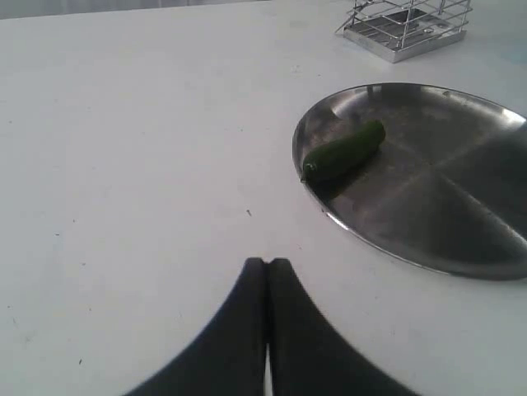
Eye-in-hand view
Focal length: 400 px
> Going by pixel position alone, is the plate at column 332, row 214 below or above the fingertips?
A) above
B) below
A) above
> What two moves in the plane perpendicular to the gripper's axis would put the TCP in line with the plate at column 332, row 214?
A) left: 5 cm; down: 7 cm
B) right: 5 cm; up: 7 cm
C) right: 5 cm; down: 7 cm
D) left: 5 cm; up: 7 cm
C) right: 5 cm; down: 7 cm
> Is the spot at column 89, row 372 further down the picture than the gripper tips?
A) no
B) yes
B) yes
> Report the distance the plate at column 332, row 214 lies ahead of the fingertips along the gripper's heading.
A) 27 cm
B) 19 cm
B) 19 cm
